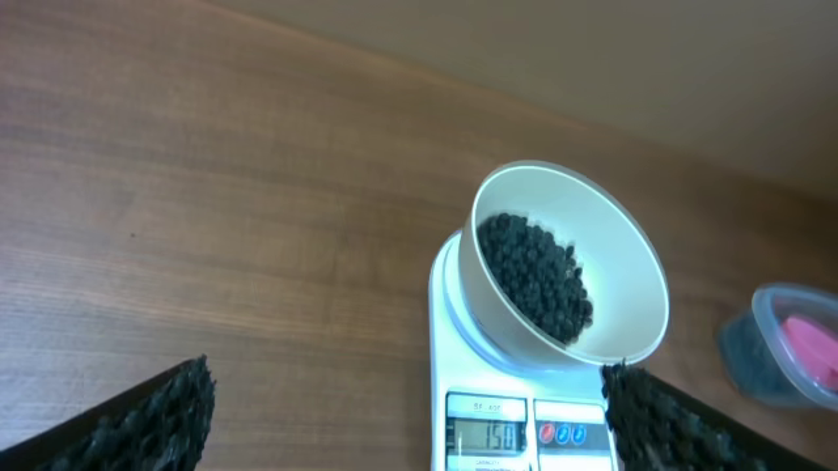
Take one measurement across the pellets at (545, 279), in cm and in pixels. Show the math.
Physical size ≈ 12.3 cm
Endpoints: (489, 217), (588, 325)
Apparent size = √((588 - 489)² + (325 - 217)²) = 147 px
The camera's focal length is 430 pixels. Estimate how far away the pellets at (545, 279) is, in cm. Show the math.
Depth = focal length × physical size / apparent size = 430 × 12.3 / 147 = 36.0 cm
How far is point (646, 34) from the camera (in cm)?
52.1
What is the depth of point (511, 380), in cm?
32.7
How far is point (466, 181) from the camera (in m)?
0.469
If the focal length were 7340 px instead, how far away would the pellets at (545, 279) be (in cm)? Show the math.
Depth = focal length × physical size / apparent size = 7340 × 12.3 / 147 = 614.2 cm
